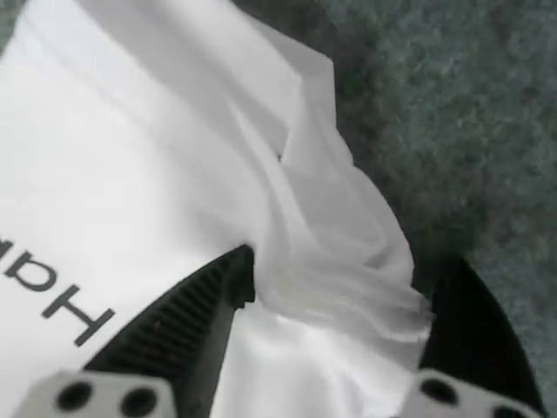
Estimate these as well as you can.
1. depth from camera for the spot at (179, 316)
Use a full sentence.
Looking through the camera, the spot at (179, 316) is about 97 millimetres away.
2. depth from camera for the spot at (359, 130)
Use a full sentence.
Looking through the camera, the spot at (359, 130) is about 107 millimetres away.
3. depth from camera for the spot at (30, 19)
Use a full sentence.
Looking through the camera, the spot at (30, 19) is about 110 millimetres away.
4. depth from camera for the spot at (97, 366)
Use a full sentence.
Looking through the camera, the spot at (97, 366) is about 80 millimetres away.
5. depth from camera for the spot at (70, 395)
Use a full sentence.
Looking through the camera, the spot at (70, 395) is about 73 millimetres away.
